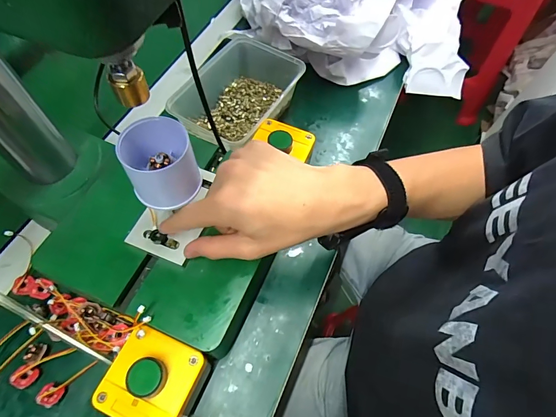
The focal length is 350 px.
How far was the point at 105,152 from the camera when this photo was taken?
373 mm

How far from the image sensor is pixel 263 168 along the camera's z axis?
265 millimetres

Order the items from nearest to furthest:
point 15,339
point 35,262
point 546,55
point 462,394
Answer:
point 462,394 < point 35,262 < point 15,339 < point 546,55

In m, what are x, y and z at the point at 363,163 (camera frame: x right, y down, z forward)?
(0.075, -0.040, 0.306)

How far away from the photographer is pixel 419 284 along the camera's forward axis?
41.9cm

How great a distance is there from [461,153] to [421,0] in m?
0.409

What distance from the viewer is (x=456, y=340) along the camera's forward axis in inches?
9.26

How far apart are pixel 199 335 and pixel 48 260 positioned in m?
0.152

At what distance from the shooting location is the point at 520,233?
0.236 m

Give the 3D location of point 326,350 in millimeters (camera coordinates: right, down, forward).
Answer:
(77, 228, 553)

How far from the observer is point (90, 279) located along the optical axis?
306 mm

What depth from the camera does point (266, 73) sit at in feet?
1.698

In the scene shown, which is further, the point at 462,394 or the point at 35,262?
the point at 35,262

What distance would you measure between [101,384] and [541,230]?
335 millimetres

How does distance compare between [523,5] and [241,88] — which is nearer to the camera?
[241,88]

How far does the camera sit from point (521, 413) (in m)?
0.187

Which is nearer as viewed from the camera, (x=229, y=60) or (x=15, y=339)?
(x=15, y=339)

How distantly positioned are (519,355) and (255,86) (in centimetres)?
43.9

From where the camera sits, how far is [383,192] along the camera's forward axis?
0.938 ft

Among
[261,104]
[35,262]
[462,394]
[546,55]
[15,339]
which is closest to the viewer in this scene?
[462,394]

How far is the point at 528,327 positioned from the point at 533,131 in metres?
0.183

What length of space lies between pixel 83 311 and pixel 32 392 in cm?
8.0

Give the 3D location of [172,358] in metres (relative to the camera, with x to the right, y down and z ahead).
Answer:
(-0.086, 0.123, 0.283)
